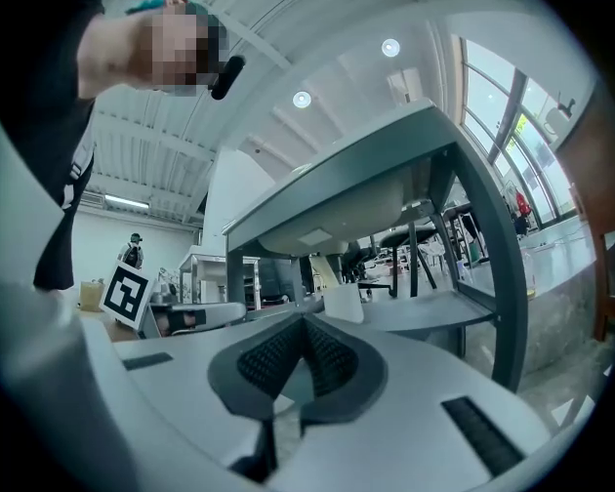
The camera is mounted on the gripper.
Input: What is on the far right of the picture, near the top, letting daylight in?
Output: Large windows
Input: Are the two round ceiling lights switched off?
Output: No, both round ceiling lights are glowing.
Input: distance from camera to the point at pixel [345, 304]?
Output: The point at pixel [345, 304] has a depth from the camera of 30.4 cm.
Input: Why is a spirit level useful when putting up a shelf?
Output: Its bubble shows whether the shelf is horizontal, so you can adjust it before fixing it in place.
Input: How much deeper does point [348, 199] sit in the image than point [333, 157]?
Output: Point [348, 199] sits deeper in the scene than point [333, 157], by 5.1 cm.
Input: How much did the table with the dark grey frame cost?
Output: I can't tell what the table cost from a photo.
